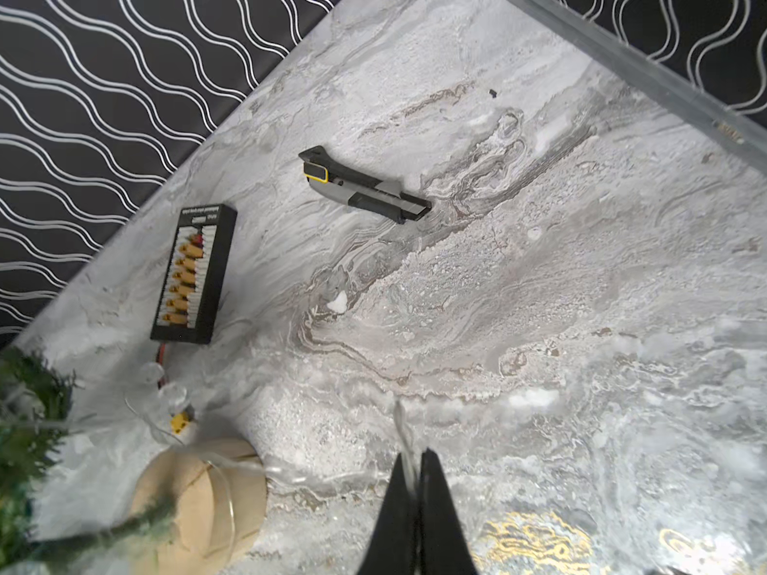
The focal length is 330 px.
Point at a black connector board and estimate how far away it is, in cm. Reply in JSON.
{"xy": [188, 303], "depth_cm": 34.5}
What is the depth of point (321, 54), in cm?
39.8
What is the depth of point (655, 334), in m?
0.21
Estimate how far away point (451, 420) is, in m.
0.24
